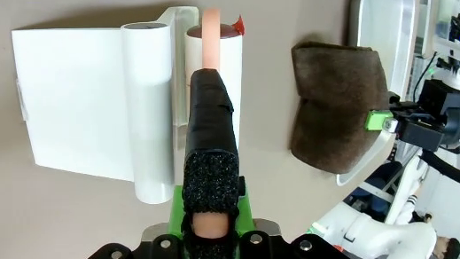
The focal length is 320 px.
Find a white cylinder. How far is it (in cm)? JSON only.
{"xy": [145, 42], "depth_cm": 15.6}
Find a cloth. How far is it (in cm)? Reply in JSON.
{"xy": [340, 80], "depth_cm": 34.9}
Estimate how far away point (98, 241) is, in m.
0.286
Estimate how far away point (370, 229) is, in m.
0.702
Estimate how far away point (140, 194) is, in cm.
19.3
